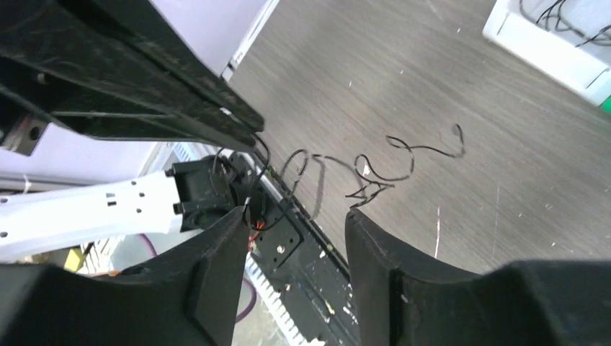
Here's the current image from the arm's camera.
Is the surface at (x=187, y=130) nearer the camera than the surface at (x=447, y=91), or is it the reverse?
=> the surface at (x=187, y=130)
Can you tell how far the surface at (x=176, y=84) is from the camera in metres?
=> ~0.114m
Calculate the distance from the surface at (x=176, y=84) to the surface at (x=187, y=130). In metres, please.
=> ~0.030m
